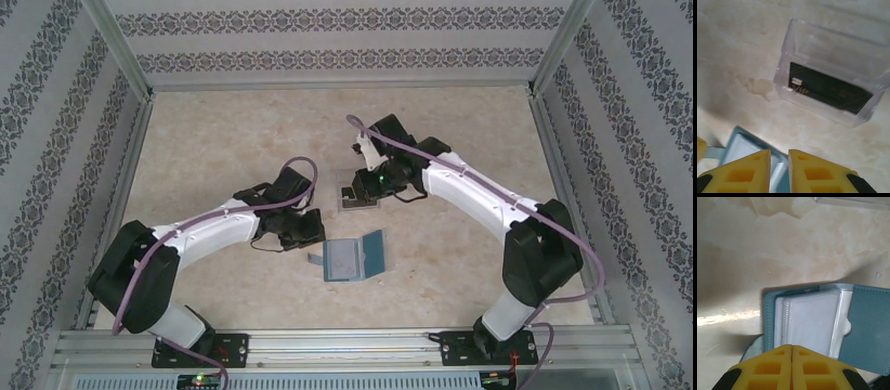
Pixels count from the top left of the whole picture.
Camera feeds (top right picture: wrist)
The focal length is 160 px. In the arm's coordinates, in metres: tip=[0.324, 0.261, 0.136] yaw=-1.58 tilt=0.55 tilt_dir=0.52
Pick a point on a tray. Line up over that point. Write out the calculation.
Tray: at (844, 44)
Spot straight below the gripper: (806, 123)
Error right in the picture: about 0.048 m
Error up in the picture: about 0.099 m
Picture right, in the arm's axes = (cos(yaw), sin(yaw)) = (cos(-1.58), sin(-1.58)) = (-0.009, -1.000)
Picture up, in the arm's axes = (-sin(yaw), cos(yaw)) = (1.000, -0.009)
Move = error right * picture right + error up * picture up = 0.048 * (-0.009, -1.000) + 0.099 * (1.000, -0.009) = (0.099, -0.049) m
Goal = tip + move = (0.324, 0.261) + (0.099, -0.049) = (0.423, 0.212) m
Distance to move = sqrt(0.099^2 + (-0.049)^2) = 0.110 m
Lined up to begin with (within 0.02 m)? 0.110 >= 0.02, so no
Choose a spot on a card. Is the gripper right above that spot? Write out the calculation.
Card: at (828, 88)
Spot straight below the gripper: (806, 123)
Error right in the picture: about 0.028 m
Error up in the picture: about 0.045 m
Picture right, in the arm's axes = (cos(yaw), sin(yaw)) = (cos(-1.58), sin(-1.58)) = (-0.009, -1.000)
Picture up, in the arm's axes = (-sin(yaw), cos(yaw)) = (1.000, -0.009)
Move = error right * picture right + error up * picture up = 0.028 * (-0.009, -1.000) + 0.045 * (1.000, -0.009) = (0.045, -0.028) m
Goal = tip + move = (0.324, 0.261) + (0.045, -0.028) = (0.369, 0.233) m
Distance to move = sqrt(0.045^2 + (-0.028)^2) = 0.053 m
Lined up (within 0.02 m)? 0.053 >= 0.02, so no
